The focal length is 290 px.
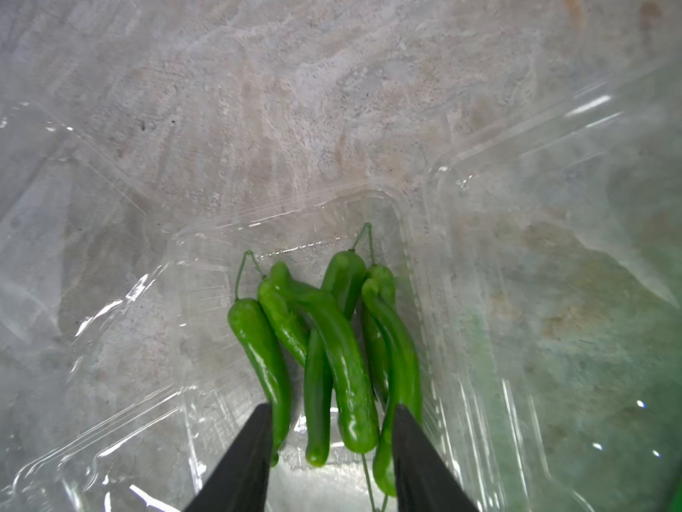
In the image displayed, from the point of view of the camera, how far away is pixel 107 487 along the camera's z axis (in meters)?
0.216

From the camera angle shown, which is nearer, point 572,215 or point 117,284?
point 572,215

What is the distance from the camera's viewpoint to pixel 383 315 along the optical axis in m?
0.155

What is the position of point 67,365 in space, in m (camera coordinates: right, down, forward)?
(-0.217, 0.081, 0.226)

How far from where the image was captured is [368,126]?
20.0cm

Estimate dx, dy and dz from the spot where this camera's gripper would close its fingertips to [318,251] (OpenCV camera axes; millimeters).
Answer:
(-16, -53, 106)

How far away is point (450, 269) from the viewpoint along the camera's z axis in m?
0.188

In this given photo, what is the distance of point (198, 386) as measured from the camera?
20.9 centimetres

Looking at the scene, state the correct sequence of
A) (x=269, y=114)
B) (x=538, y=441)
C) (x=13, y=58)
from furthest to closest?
(x=13, y=58), (x=269, y=114), (x=538, y=441)

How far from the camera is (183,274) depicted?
0.215 meters

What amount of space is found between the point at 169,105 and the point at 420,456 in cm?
26.9

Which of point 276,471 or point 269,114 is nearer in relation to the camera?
point 276,471

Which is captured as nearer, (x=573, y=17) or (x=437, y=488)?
(x=437, y=488)

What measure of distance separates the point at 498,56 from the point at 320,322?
19.7cm

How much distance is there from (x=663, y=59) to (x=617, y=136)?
5.0 centimetres

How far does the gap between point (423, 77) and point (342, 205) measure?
0.098m

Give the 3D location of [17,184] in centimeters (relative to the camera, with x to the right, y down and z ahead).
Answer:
(-27.7, -5.7, 24.3)

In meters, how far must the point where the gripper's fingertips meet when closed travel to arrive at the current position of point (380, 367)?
0.074

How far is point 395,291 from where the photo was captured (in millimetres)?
181

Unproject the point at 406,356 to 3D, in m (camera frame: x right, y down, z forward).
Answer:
(0.034, 0.048, 0.149)

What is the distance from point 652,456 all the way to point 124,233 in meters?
0.376

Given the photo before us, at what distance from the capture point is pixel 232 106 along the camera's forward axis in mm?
217

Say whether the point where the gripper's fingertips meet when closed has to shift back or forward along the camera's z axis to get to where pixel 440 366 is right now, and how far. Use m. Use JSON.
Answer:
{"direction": "forward", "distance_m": 0.090}

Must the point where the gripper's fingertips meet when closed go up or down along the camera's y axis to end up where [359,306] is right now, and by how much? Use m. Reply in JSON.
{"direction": "up", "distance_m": 0.021}

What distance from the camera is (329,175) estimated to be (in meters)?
0.203

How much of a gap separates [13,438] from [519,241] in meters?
0.410

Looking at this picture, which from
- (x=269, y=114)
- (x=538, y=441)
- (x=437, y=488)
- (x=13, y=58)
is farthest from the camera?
(x=13, y=58)
